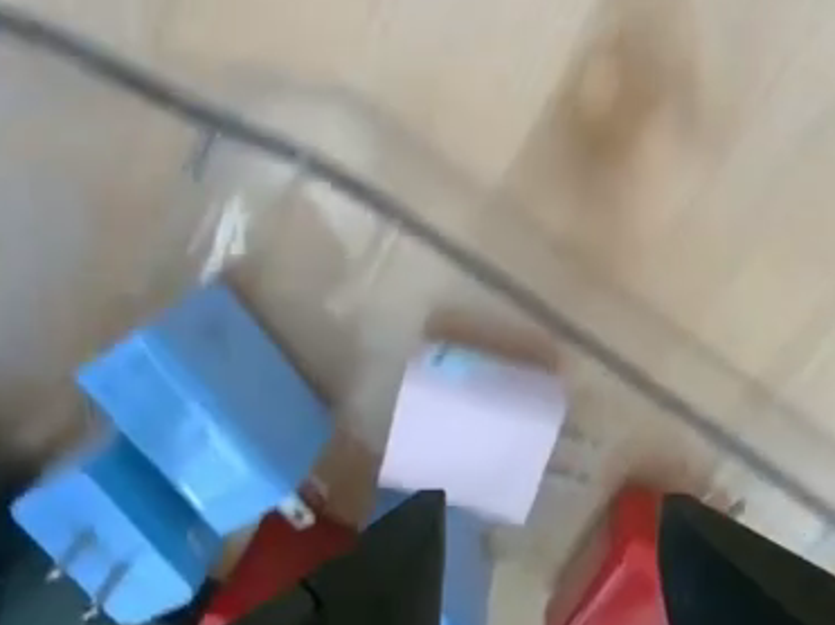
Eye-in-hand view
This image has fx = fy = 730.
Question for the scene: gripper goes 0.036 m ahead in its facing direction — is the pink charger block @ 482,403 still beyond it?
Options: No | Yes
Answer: Yes
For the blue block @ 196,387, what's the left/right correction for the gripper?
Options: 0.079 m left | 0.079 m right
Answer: 0.079 m left
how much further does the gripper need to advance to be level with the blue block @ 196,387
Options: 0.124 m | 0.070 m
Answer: 0.070 m
